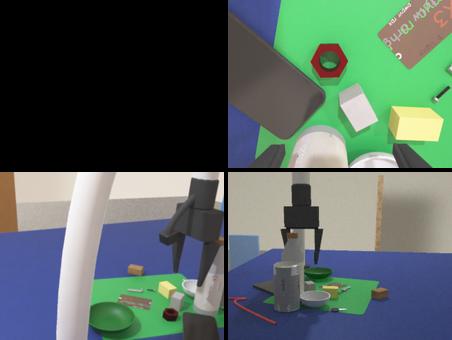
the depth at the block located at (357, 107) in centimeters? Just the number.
17.4
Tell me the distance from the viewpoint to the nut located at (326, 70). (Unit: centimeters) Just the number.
18.4
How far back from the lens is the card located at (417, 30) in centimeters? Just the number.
18.9
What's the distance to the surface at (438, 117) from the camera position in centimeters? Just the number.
19.2
